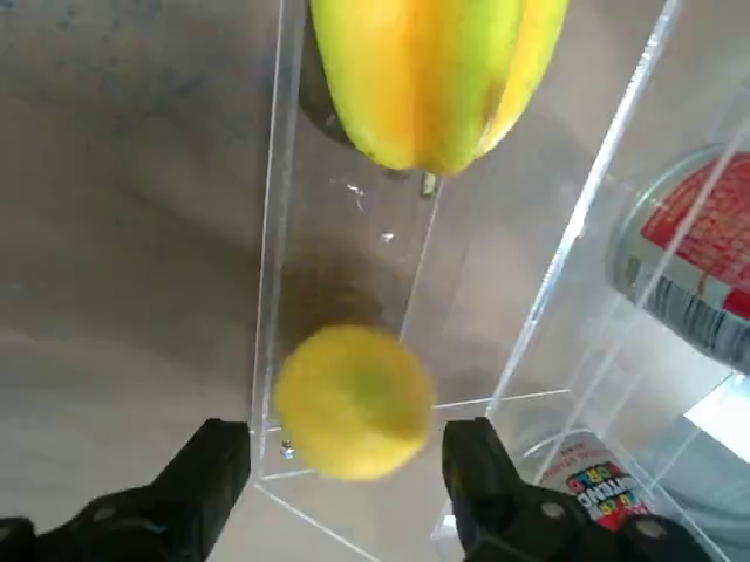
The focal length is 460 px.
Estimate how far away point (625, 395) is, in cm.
36.3
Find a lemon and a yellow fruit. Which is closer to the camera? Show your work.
Lemon: pixel (355, 397), depth: about 16.2 cm
Yellow fruit: pixel (420, 70), depth: about 11.1 cm
Depths: 11.1 < 16.2
Closer: yellow fruit
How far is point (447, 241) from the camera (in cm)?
21.4
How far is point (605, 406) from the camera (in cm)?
36.2
